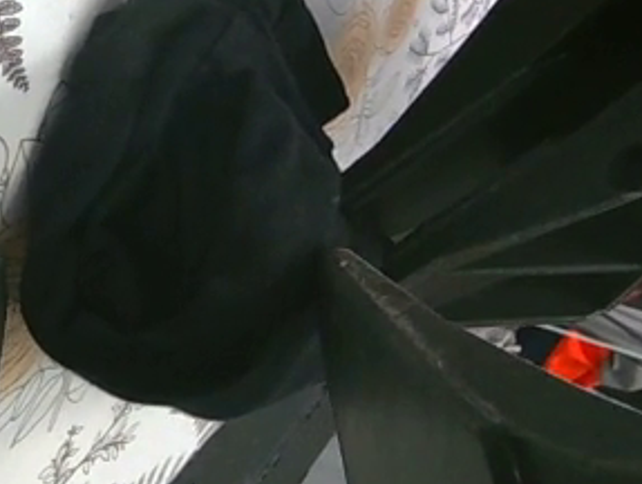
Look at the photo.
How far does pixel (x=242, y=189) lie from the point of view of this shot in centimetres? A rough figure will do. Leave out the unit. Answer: 15
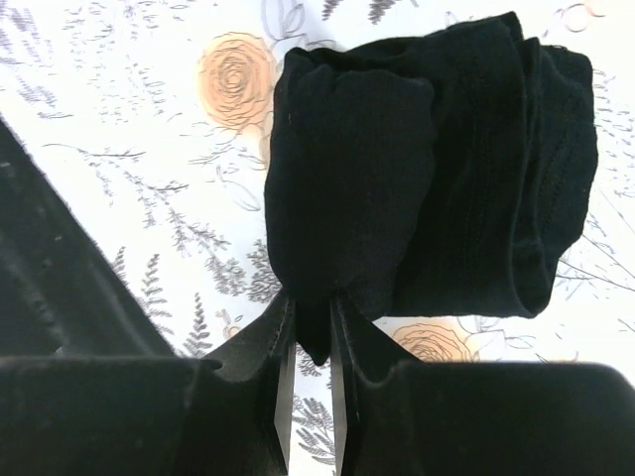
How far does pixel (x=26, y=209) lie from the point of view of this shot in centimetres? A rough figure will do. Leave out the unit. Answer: 21
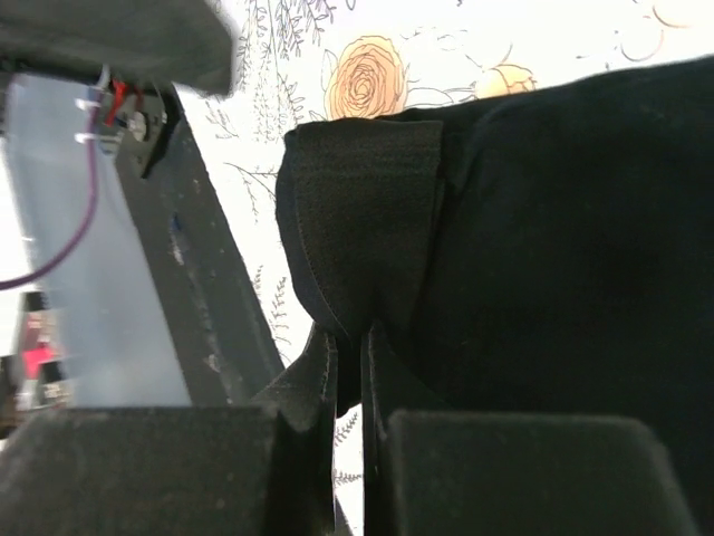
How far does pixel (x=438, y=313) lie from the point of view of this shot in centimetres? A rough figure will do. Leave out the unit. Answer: 13
